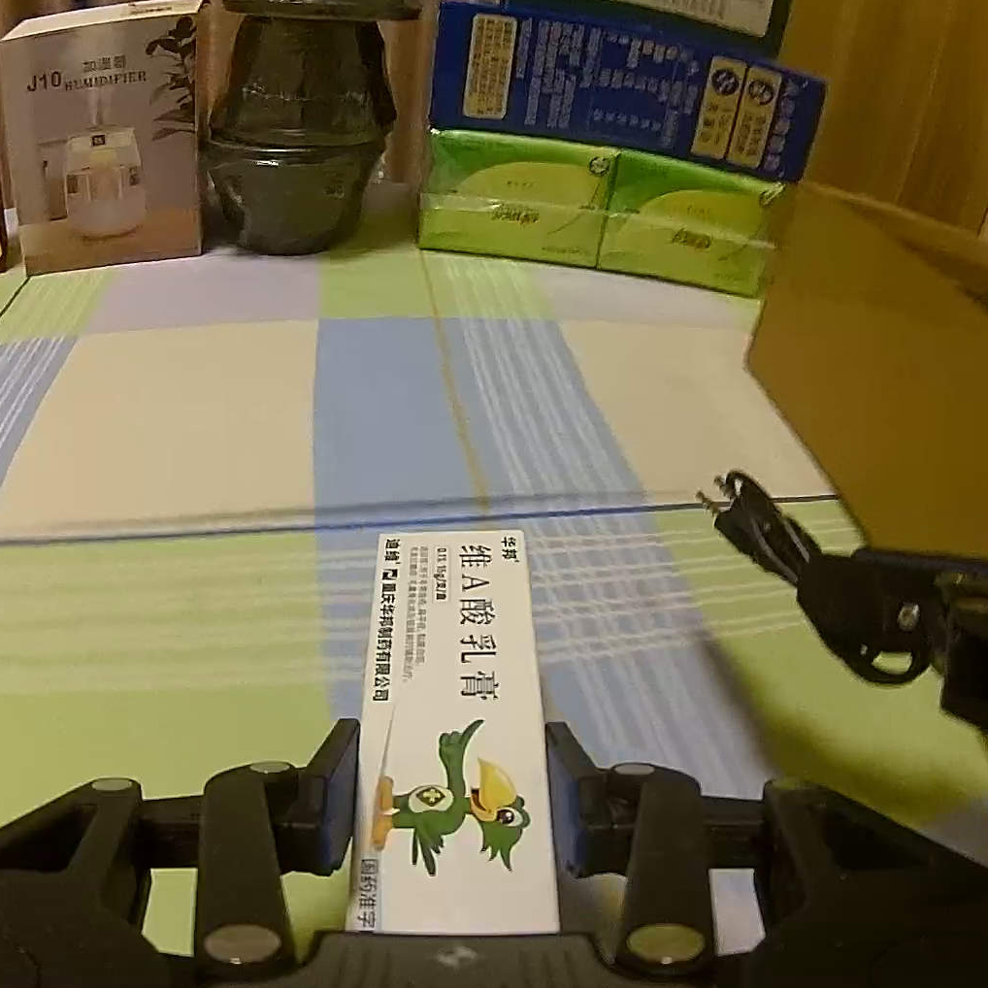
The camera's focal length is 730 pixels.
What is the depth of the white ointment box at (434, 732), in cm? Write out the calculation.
True size ≈ 3.5 cm
Endpoints: (362, 732), (543, 732)
Apparent size = 543 − 362 = 181 px
Distance from the camera = focal length × true size / apparent size = 730 × 3.5 / 181 = 14.1 cm
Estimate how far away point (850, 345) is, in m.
0.303
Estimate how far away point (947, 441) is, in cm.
24.4
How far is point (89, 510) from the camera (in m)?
0.268
